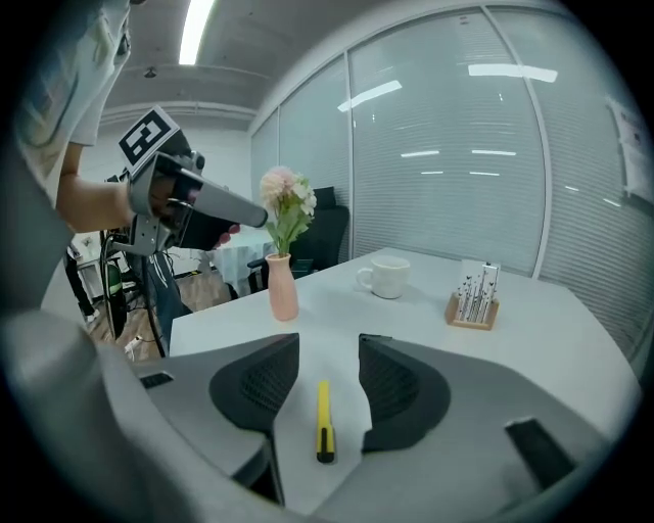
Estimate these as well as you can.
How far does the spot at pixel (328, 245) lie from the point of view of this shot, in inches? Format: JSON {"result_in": 43.9}
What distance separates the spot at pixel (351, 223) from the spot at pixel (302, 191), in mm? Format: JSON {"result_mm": 887}
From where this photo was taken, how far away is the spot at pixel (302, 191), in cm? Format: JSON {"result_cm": 25.4}
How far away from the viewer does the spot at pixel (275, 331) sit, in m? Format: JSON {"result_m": 0.270}
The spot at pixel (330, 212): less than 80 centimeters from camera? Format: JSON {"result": false}
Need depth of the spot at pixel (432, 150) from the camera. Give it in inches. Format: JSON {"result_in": 23.7}
